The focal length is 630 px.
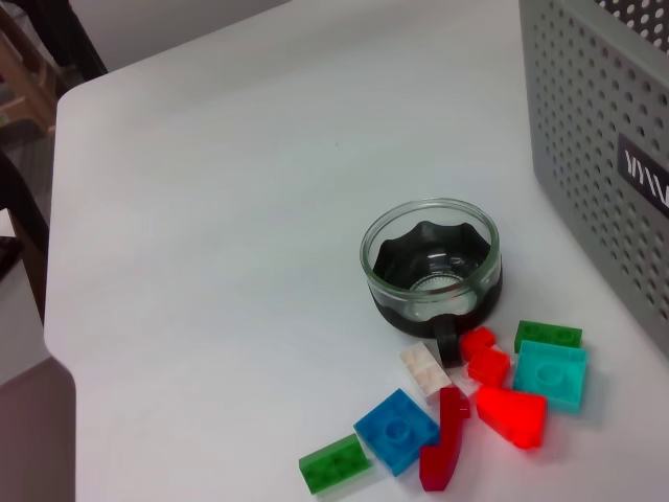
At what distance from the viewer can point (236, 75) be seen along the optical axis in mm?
652

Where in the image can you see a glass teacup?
(432, 267)

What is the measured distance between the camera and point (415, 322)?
345 millimetres

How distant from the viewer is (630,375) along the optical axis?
31.8 cm

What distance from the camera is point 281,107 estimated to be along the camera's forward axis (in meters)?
0.588

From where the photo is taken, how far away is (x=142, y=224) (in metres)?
0.519

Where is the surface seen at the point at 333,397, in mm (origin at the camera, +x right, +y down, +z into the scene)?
(-4, 80, 355)

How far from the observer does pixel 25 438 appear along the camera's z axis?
0.795m

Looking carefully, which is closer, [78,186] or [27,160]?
[78,186]

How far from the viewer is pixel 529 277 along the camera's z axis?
37.6 cm

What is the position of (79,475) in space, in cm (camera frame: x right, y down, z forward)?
(-14.9, 12.6, 36.6)

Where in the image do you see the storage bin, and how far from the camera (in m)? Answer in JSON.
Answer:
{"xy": [597, 126], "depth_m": 0.289}

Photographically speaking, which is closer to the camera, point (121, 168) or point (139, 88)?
point (121, 168)

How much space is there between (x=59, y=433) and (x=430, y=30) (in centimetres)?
65.9

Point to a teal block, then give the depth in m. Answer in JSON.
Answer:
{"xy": [550, 373], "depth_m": 0.319}

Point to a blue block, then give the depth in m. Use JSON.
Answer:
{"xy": [397, 430], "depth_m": 0.319}

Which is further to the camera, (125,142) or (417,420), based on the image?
(125,142)

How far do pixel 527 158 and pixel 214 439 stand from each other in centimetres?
28.1

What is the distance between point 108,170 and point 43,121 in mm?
2477

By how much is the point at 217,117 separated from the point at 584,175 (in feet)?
1.253

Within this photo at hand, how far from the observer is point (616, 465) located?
0.954 feet
